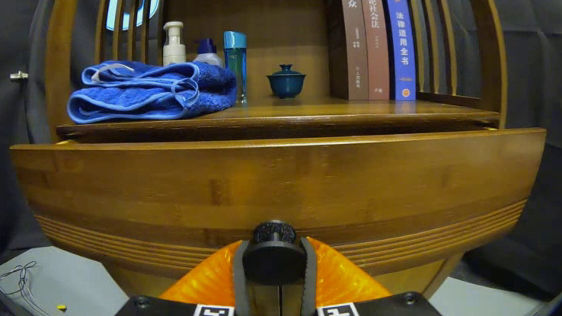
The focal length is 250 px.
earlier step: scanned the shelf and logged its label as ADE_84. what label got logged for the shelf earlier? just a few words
it was ADE_84

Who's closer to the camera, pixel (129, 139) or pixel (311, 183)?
Pixel (311, 183) is nearer.

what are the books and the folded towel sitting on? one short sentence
they're sitting on a brown wooden shelf.

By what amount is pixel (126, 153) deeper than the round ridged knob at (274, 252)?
Pixel (126, 153) is farther by 24 millimetres.

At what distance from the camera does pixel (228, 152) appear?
I'd say 149 millimetres.

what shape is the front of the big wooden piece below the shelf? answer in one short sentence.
it's wide and curved, a bit like the hull of a boat.

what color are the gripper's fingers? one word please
orange

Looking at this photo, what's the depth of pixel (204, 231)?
166 millimetres from the camera.

